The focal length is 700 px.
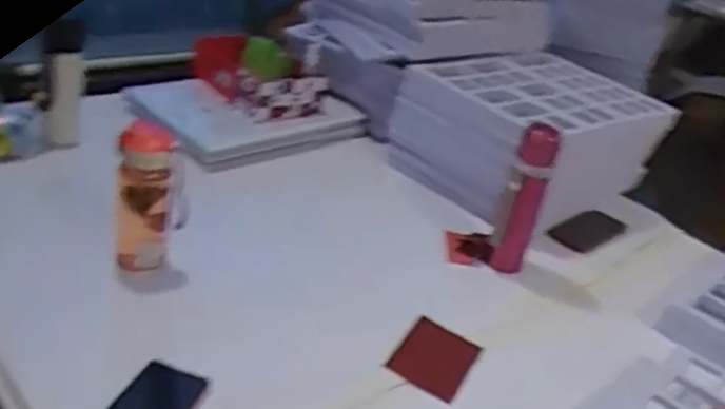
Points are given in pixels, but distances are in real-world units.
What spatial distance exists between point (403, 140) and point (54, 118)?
66.3cm

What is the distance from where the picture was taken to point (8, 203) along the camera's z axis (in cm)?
133.6

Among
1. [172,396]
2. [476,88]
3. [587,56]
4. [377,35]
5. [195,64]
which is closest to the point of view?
[172,396]

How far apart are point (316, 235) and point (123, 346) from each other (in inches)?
17.13

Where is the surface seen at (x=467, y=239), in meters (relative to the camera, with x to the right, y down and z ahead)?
(0.182, 0.061, 1.220)

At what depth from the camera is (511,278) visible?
1.182 meters

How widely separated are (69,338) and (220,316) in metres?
0.320

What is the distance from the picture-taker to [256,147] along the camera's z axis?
1428 mm

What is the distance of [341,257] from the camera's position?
4.189 feet

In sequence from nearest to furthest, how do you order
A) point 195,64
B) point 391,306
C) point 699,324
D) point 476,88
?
point 699,324 < point 391,306 < point 476,88 < point 195,64

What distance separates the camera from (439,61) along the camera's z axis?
1492 millimetres

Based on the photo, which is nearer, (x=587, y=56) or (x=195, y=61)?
(x=195, y=61)

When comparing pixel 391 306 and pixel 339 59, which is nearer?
pixel 391 306

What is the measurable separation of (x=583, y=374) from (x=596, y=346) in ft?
0.239

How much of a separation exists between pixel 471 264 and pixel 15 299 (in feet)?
2.874

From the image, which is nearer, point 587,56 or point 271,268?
point 271,268

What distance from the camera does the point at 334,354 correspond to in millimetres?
1213

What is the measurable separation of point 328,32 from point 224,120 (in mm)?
361

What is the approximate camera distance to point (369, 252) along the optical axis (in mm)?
1259

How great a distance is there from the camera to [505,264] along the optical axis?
1.182 meters

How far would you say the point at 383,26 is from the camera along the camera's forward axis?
4.935ft

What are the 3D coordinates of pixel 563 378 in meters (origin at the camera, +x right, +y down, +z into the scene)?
(0.278, 0.241, 0.975)

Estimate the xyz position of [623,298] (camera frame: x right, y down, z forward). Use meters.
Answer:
(0.447, 0.161, 1.206)
